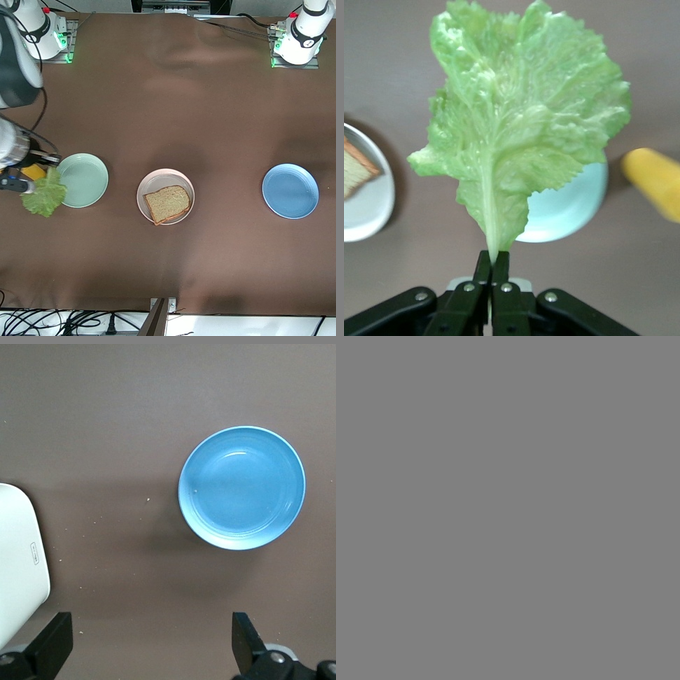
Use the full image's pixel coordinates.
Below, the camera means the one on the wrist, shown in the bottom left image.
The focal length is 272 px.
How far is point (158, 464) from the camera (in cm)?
44.3
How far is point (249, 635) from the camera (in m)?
0.12
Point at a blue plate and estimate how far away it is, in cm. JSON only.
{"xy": [243, 487], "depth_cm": 44.4}
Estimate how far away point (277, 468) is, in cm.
42.9
